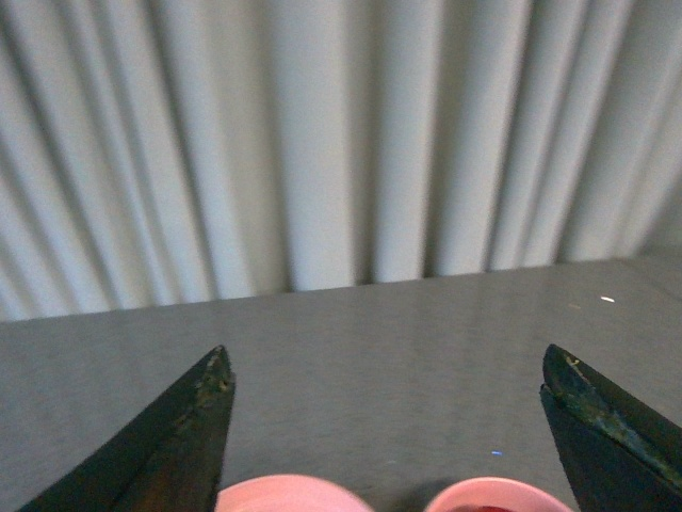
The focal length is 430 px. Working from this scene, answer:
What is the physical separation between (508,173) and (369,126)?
0.20 metres

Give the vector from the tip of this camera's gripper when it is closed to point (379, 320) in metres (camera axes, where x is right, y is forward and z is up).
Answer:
(0.047, 0.509, -0.062)

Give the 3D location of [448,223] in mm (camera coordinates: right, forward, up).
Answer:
(158, 625, 57)

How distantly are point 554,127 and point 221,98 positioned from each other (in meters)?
0.43

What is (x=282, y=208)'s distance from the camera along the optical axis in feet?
1.94

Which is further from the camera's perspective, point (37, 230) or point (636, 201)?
point (636, 201)

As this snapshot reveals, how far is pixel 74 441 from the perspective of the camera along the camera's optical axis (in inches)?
16.89

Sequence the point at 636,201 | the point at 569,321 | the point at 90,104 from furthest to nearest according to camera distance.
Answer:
the point at 636,201, the point at 569,321, the point at 90,104

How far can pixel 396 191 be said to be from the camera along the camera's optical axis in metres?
0.58

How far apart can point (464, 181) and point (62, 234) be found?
0.54 metres

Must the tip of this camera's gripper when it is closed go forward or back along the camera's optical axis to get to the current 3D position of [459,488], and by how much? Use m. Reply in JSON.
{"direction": "forward", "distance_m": 0.223}

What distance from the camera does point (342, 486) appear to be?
0.39m

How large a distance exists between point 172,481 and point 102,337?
586 mm

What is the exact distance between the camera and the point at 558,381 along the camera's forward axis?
90mm

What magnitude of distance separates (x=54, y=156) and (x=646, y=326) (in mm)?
807

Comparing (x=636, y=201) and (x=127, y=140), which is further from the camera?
(x=636, y=201)

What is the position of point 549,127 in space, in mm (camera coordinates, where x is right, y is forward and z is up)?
(271, 549, 175)

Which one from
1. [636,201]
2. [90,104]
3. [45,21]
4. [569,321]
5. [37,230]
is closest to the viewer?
[45,21]

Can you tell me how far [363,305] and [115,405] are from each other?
34.7 cm

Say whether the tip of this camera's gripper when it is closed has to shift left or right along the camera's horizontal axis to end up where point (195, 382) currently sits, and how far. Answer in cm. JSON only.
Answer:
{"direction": "left", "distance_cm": 3.7}

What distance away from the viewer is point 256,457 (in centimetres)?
41.3

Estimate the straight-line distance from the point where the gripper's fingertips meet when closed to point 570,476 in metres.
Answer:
0.05

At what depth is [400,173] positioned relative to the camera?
0.57 meters

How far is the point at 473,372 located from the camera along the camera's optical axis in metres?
0.52

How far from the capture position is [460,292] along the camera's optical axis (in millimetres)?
671

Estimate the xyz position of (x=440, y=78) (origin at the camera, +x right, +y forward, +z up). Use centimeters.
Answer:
(12.4, 52.5, 22.8)

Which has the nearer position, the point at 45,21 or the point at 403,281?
the point at 45,21
